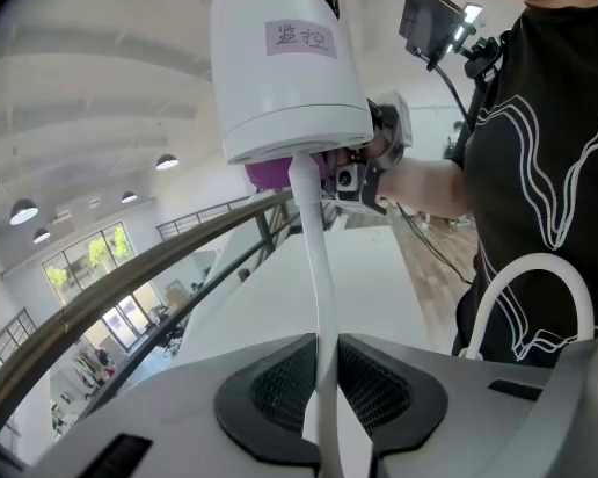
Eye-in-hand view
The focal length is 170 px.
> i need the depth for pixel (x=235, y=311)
Somewhere near 22.0 inches.
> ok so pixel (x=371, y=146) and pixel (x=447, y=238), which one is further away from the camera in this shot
Pixel (x=447, y=238) is further.
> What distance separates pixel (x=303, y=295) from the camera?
That's 21.7 inches.
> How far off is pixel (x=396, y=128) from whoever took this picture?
That's 6.0 inches.
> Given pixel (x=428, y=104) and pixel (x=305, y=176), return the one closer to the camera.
Pixel (x=305, y=176) sits closer.
